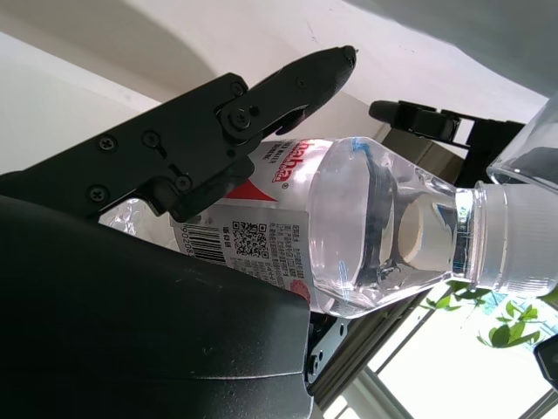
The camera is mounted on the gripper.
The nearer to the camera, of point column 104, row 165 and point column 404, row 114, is point column 104, row 165.
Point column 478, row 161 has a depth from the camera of 25.7 centimeters.
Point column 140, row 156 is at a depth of 7.7 centimeters.
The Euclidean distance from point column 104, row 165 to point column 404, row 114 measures 27.4 centimeters.
